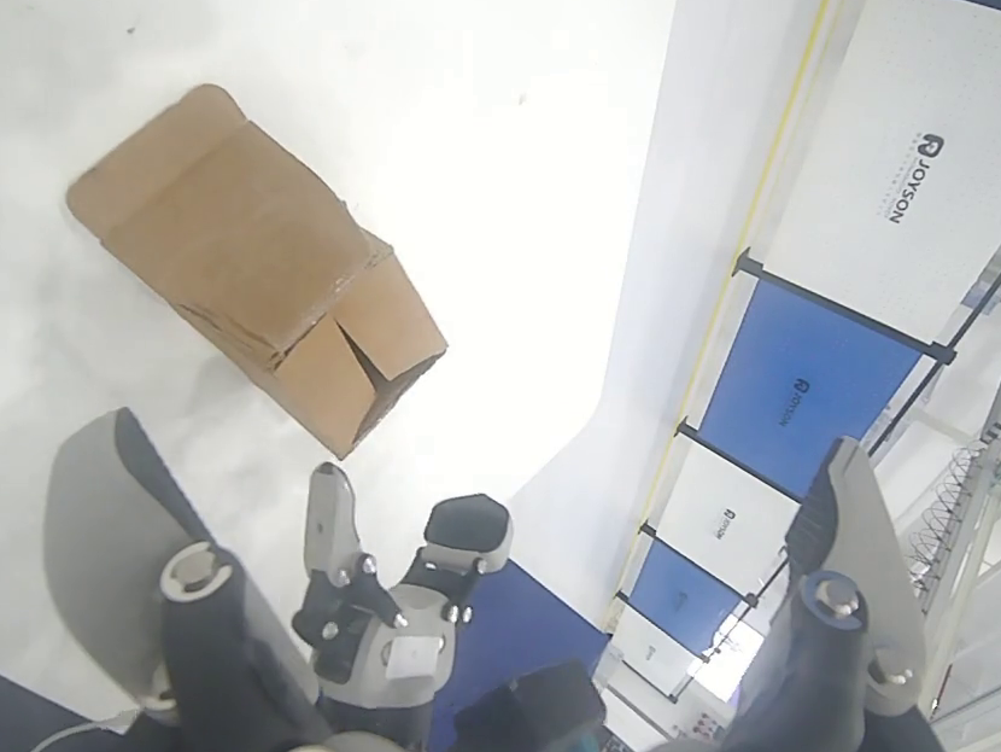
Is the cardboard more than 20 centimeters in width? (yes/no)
no
